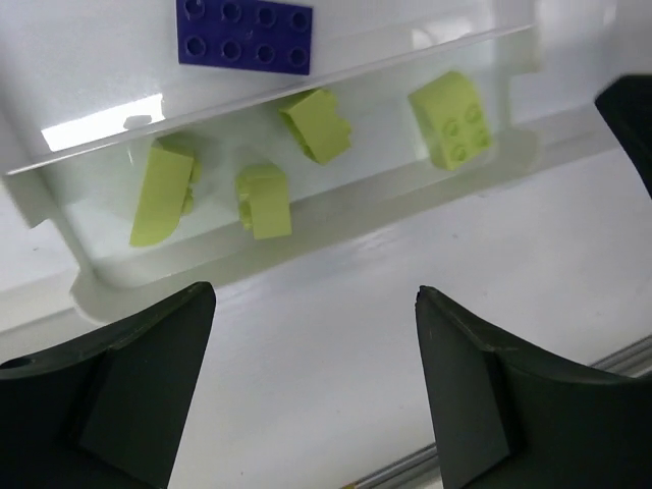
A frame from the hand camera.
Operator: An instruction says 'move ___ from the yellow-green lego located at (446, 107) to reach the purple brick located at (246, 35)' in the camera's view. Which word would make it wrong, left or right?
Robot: right
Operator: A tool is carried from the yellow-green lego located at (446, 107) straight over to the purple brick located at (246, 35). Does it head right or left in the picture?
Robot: left
